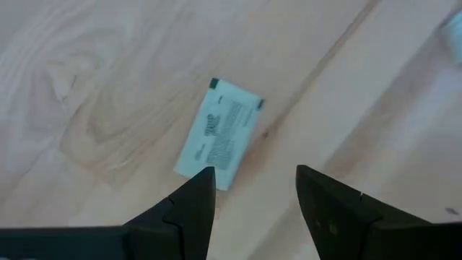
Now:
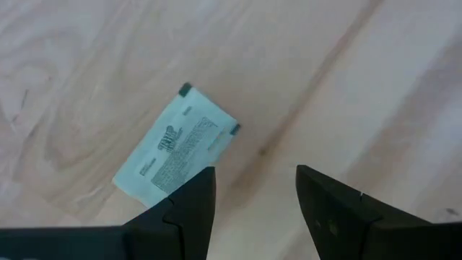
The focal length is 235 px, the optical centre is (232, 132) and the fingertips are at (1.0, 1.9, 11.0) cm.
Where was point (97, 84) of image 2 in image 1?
[134, 73]
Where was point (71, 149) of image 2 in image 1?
[110, 126]
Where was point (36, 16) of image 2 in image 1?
[87, 15]
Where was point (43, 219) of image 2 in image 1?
[82, 184]
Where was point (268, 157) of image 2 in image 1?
[274, 138]
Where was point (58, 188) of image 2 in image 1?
[96, 158]
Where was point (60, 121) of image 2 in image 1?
[102, 102]
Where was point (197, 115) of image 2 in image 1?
[228, 101]
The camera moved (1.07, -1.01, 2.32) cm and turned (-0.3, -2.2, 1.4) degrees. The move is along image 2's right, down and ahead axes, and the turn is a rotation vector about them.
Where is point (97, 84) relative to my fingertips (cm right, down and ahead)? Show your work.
Same point in image 1: (134, 73)
Lens distortion: small
Corrected for the turn = (134, 73) rotated by (0.3, 2.2, -1.4) degrees = (143, 75)
Parallax in x = 143 - 97 = 46 px
Pixels from centre = 143 - 232 = -89 px
Depth = (focal length * move right - pixels from centre * move ahead) / parallax = (235 * 1.07 - (-89) * 2.32) / 46 = (251.45 - (-206.48)) / 46 = 457.93 / 46 = 10.0 cm
Right of the camera = (x - centre x) * depth / focal length = (97 - 232) * 10.0 / 235 = -5.7 cm
Down from the camera = (y - centre y) * depth / focal length = (84 - 132) * 10.0 / 235 = -2.0 cm
From the fingertips = (right, down, depth) - fingertips = (-5.7, -2.0, 10.0) - (1.0, 1.9, 11.0) = (-6.7, -3.9, -1.0) cm
If I closed now, would that point be between the fingertips? no
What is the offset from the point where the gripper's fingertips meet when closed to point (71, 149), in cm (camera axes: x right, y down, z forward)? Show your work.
Same point in image 1: (110, 126)
Lens distortion: small
Corrected for the turn = (110, 126) rotated by (0.3, 2.2, -1.4) degrees = (121, 128)
Parallax in x = 121 - 71 = 50 px
Pixels from centre = 121 - 232 = -111 px
Depth = (focal length * move right - pixels from centre * move ahead) / parallax = (235 * 1.07 - (-111) * 2.32) / 50 = (251.45 - (-257.52)) / 50 = 508.97 / 50 = 10.2 cm
Right of the camera = (x - centre x) * depth / focal length = (71 - 232) * 10.2 / 235 = -7.0 cm
Down from the camera = (y - centre y) * depth / focal length = (149 - 132) * 10.2 / 235 = 0.7 cm
From the fingertips = (right, down, depth) - fingertips = (-7.0, 0.7, 10.2) - (1.0, 1.9, 11.0) = (-8.0, -1.2, -0.8) cm
If I closed now, would that point be between the fingertips? no
